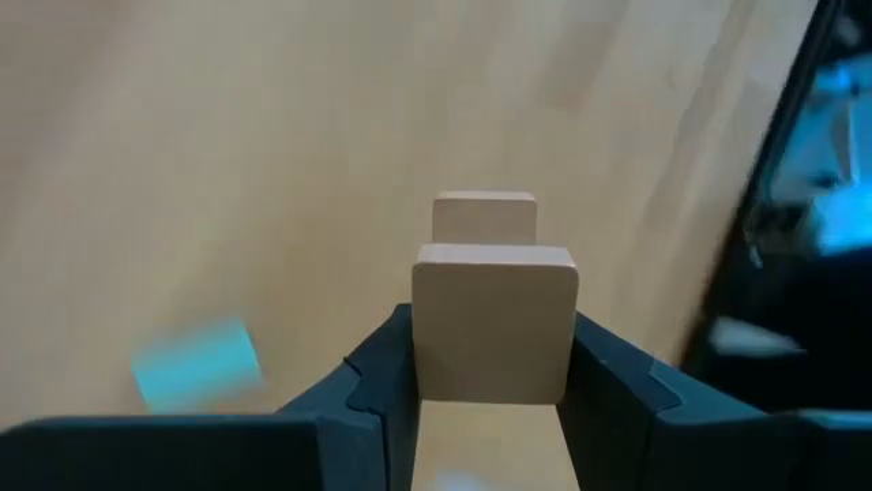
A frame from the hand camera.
Query: Does the teal block near (198, 367) fit in 2.5 cm of space side to side? (yes/no)
Result: No
Query: The teal block near (198, 367) and the pale wood block near (492, 321): which one is nearer to the camera? Answer in a sentence.
Result: Between the teal block near (198, 367) and the pale wood block near (492, 321), the one closer to the camera is the pale wood block.
